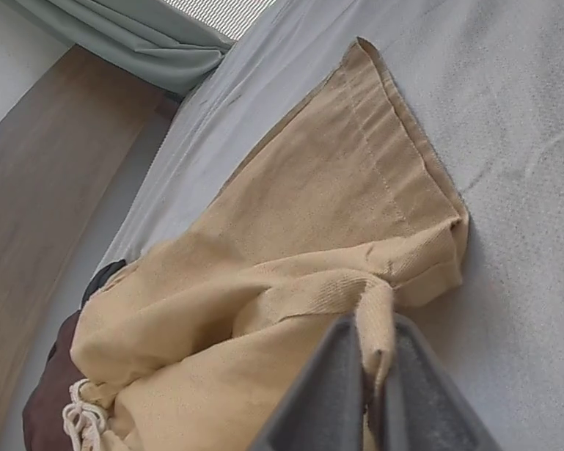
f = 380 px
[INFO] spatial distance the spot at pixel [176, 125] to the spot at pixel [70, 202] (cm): 39.5
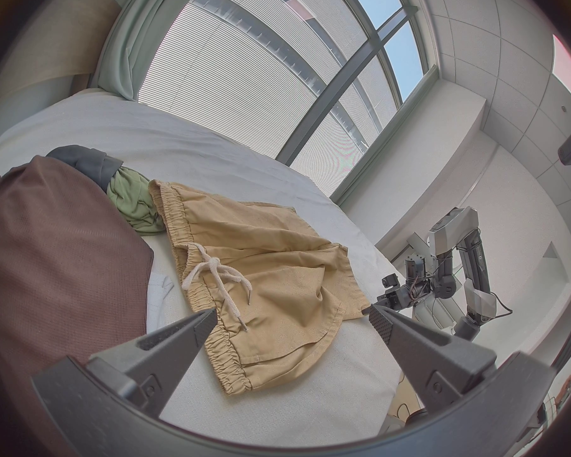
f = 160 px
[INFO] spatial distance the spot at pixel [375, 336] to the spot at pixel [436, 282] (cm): 22.3
